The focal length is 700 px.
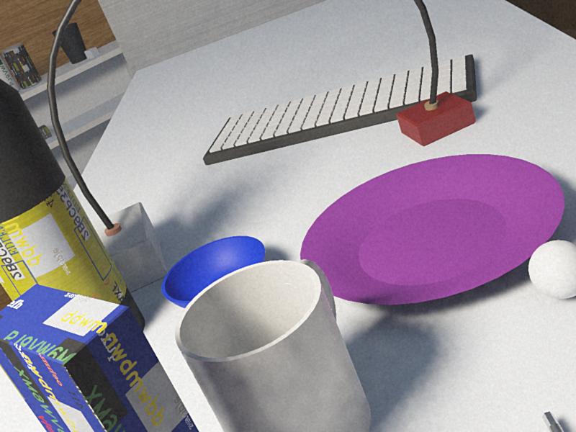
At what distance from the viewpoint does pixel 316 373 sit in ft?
1.283

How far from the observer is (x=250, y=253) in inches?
25.55

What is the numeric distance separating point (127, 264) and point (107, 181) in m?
0.363

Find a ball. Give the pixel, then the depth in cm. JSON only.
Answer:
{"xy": [554, 269], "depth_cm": 45.7}

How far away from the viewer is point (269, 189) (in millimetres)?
799

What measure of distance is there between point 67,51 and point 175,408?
78.87 inches

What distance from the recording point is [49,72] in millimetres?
690

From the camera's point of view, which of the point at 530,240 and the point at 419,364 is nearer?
the point at 419,364

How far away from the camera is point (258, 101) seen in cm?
109.8

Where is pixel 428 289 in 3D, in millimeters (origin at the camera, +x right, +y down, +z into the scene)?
(106, 55, 524)

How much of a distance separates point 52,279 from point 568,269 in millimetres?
387

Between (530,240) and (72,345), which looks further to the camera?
(530,240)

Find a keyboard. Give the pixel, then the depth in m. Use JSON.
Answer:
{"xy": [338, 110], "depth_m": 0.890}

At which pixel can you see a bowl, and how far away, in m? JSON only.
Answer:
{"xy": [209, 266], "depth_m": 0.664}

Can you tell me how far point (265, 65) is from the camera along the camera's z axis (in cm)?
126.3

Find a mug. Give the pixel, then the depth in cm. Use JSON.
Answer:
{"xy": [279, 371], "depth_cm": 37.8}

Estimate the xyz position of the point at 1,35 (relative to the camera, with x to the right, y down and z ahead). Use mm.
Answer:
(-1053, -662, 2552)

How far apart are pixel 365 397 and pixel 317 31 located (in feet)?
3.352

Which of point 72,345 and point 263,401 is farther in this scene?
point 263,401

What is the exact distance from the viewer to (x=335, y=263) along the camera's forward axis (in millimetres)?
593

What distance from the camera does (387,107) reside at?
0.845 metres
